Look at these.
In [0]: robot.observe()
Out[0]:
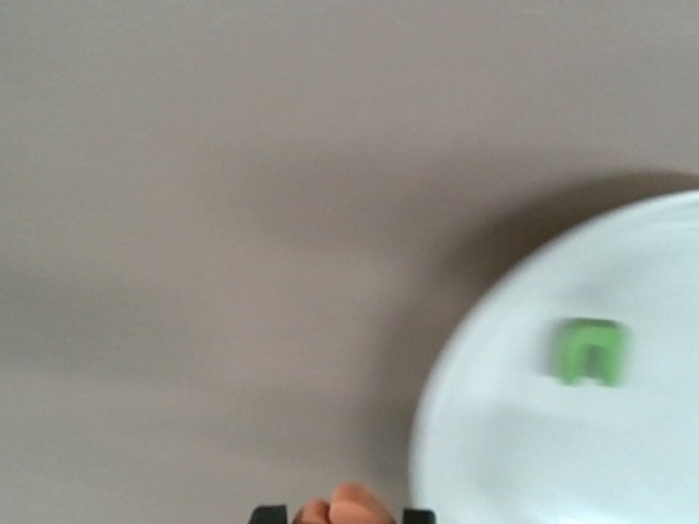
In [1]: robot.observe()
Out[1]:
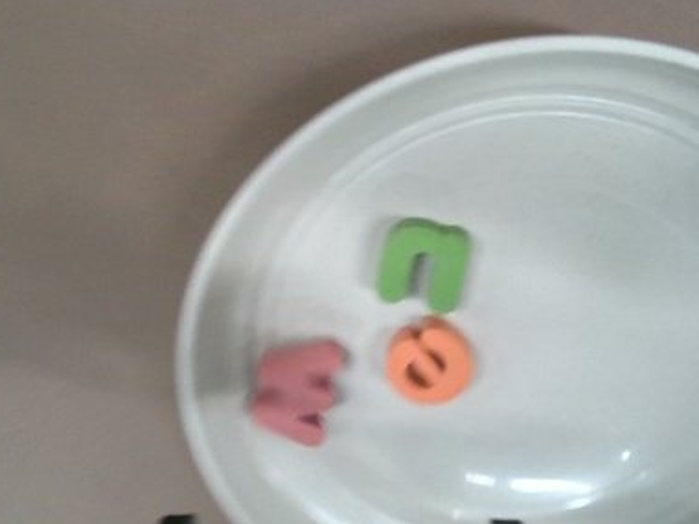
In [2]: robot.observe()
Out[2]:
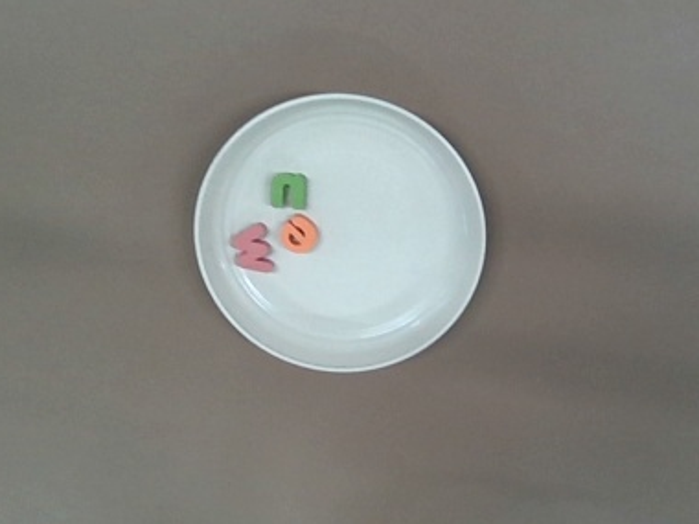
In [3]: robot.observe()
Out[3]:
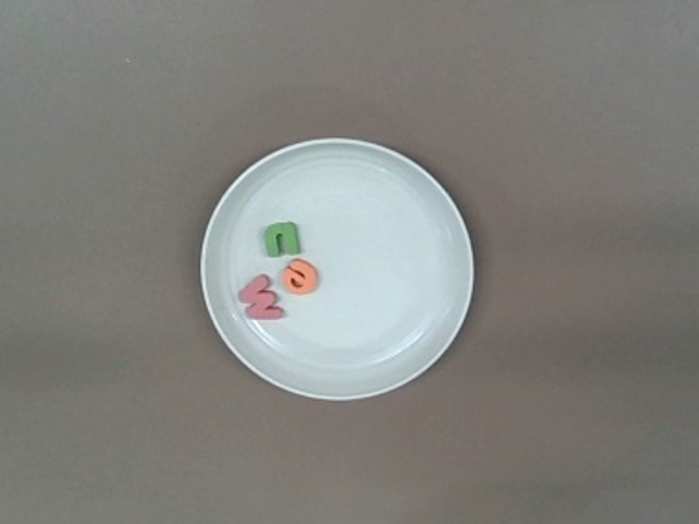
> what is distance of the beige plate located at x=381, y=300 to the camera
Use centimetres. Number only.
55
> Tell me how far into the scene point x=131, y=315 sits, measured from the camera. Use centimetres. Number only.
56
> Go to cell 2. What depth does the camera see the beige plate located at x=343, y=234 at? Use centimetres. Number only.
51
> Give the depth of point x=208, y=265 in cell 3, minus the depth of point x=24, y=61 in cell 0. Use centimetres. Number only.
30
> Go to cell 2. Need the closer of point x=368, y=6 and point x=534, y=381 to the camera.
point x=368, y=6
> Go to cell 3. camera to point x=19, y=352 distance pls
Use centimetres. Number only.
58
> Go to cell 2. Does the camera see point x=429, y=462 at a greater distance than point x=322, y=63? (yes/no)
yes
